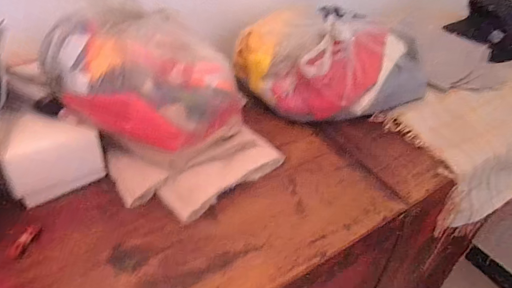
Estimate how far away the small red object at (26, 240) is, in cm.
35.6
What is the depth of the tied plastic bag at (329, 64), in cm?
59.3
